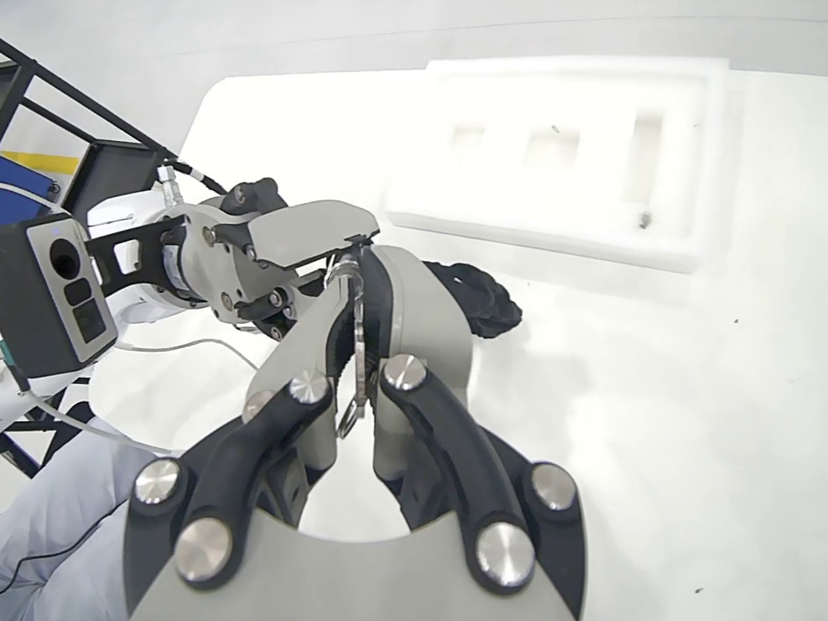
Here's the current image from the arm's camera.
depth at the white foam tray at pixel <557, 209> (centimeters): 39
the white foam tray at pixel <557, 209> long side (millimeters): 300
